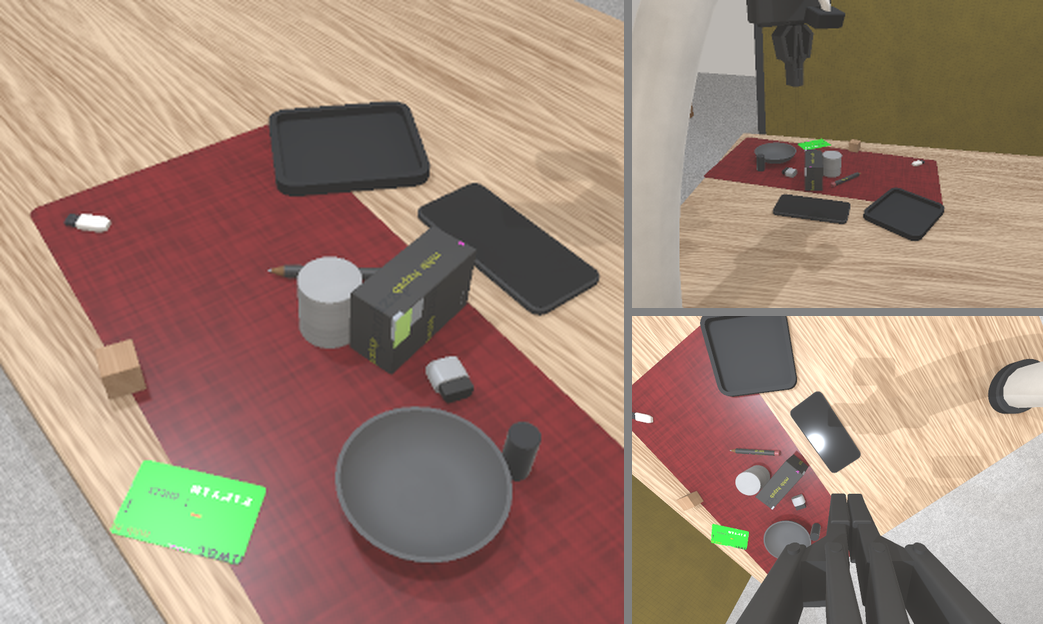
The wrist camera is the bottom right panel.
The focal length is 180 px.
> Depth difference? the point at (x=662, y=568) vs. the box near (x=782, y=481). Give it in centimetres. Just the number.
23.6
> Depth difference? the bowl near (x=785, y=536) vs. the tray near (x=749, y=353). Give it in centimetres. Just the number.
10.7
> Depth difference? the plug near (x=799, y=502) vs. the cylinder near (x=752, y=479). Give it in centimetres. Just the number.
5.2
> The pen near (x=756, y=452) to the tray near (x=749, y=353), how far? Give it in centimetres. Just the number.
17.6
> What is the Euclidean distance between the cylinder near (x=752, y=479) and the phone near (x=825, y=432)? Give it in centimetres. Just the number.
16.5
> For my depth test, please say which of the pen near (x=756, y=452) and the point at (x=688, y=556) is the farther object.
point at (x=688, y=556)
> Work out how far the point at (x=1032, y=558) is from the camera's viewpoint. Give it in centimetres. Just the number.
149.9
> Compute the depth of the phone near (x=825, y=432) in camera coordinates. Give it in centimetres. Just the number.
34.8
